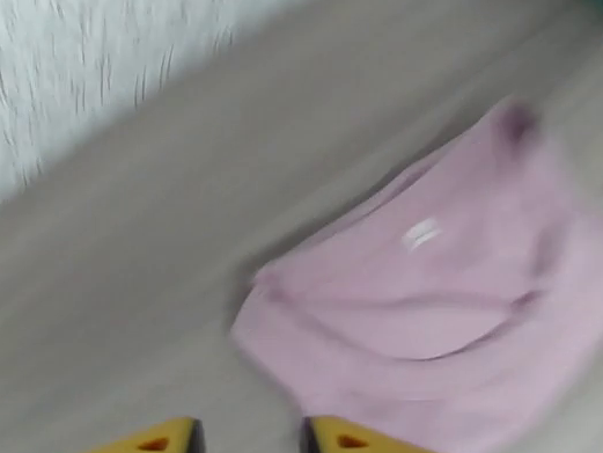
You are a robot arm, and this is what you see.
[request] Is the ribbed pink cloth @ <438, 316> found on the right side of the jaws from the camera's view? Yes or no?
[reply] yes
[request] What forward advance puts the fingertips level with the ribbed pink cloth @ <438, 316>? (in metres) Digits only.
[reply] 0.172
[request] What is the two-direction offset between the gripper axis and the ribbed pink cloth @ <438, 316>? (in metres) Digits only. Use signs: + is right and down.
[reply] 0.130, 0.117
